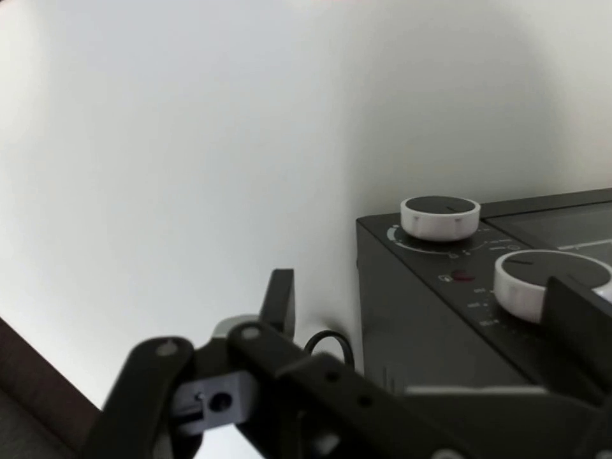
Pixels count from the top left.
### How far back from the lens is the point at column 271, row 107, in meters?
0.290 m or so.

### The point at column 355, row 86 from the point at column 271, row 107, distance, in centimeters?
It's about 5.6 cm.

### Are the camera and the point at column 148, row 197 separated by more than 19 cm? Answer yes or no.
Yes.

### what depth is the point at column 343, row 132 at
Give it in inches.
Its depth is about 11.9 in.

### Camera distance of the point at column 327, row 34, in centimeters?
It's 28.8 cm away.

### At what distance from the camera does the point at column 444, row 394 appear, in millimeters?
Around 95 mm.

